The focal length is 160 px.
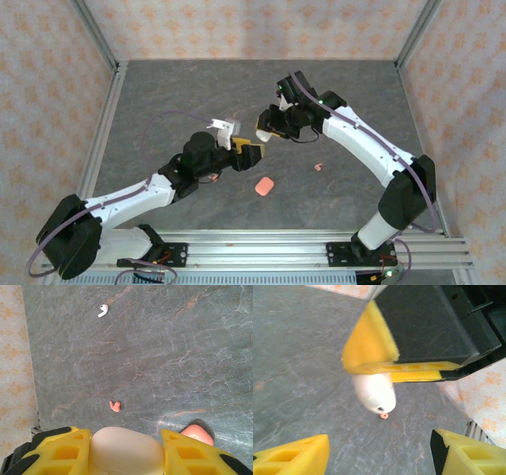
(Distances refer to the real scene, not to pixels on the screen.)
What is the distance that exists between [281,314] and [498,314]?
1.444 ft

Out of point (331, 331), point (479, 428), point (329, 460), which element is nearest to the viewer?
point (329, 460)

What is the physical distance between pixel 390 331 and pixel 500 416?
697 millimetres

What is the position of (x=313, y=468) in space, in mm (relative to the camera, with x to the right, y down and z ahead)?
(-29, 40, 70)

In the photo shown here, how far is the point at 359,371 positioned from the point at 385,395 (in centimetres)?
2.3

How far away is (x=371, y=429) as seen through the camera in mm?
327

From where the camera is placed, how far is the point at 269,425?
9.00 inches

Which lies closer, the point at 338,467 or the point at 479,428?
the point at 338,467

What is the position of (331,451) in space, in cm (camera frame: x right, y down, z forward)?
(-7.6, 11.8, 25.7)

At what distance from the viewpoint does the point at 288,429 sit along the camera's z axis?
0.239 meters

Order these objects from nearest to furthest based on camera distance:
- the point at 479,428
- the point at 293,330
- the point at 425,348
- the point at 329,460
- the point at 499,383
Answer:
the point at 425,348 → the point at 329,460 → the point at 293,330 → the point at 499,383 → the point at 479,428

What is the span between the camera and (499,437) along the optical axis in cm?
59.6

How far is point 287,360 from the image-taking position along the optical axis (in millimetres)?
311

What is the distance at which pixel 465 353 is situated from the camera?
68mm

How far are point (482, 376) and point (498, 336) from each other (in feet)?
2.010

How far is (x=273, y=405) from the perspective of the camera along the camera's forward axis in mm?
248

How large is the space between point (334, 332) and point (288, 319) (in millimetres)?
119

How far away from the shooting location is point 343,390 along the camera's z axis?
347 millimetres

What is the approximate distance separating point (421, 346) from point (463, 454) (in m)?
0.049

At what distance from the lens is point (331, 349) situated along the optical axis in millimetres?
403

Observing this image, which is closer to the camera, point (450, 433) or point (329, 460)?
point (450, 433)

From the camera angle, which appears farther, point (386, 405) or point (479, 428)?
point (479, 428)

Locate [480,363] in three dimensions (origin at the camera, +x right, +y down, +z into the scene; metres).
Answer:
(0.067, -0.011, 0.101)
